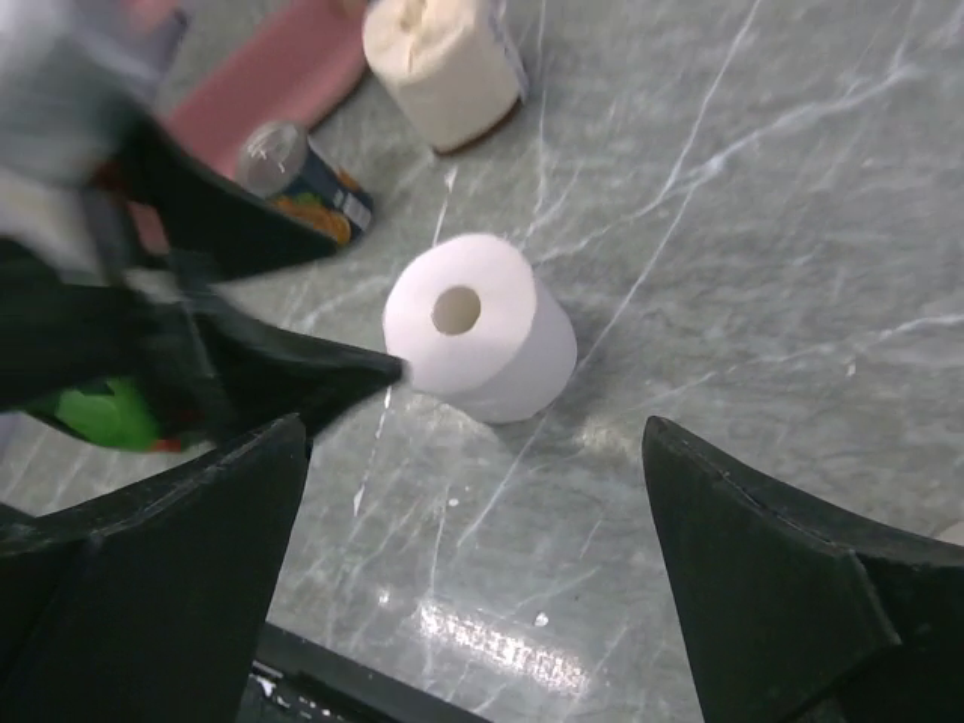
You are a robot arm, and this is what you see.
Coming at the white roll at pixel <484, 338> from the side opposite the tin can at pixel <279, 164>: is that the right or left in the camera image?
right
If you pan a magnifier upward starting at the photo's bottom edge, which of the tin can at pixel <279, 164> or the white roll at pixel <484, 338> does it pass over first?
the white roll
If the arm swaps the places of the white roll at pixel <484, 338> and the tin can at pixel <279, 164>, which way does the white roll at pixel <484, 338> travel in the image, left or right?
left
